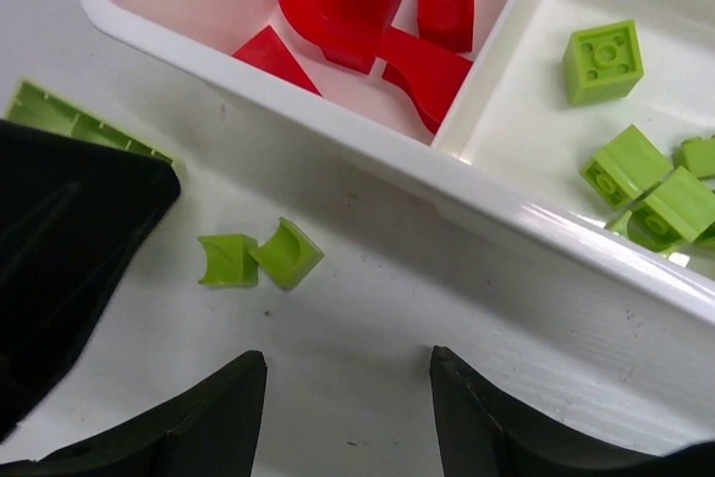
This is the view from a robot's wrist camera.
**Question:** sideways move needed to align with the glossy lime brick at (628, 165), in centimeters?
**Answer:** right 7.4 cm

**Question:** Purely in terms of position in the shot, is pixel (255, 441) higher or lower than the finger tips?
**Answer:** lower

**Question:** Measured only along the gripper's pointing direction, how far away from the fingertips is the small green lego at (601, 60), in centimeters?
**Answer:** about 5.2 cm

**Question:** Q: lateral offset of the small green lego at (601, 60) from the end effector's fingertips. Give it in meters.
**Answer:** right 0.070 m

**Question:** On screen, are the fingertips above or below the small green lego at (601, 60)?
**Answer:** below

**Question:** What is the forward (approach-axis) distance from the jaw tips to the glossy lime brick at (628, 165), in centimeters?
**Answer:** about 2.5 cm

